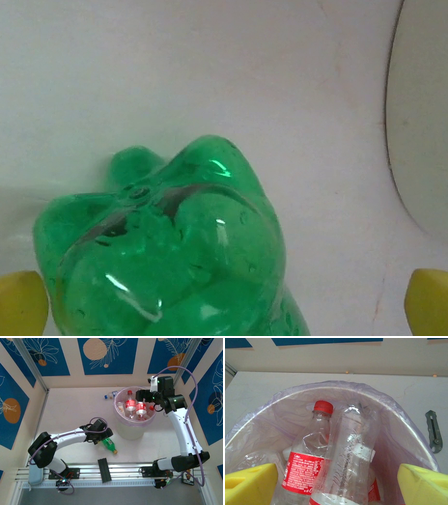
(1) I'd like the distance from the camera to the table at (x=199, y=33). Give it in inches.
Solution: ~4.8 inches
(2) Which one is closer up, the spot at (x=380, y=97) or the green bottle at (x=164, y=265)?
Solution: the green bottle at (x=164, y=265)
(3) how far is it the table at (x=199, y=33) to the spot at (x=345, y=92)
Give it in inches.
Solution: ~2.8 inches
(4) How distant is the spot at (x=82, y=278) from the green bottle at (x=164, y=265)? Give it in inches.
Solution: ~0.7 inches
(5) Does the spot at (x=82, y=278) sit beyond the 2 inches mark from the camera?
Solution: yes
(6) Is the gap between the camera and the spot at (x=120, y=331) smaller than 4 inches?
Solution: yes
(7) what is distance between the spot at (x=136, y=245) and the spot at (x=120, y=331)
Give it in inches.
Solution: ~0.7 inches
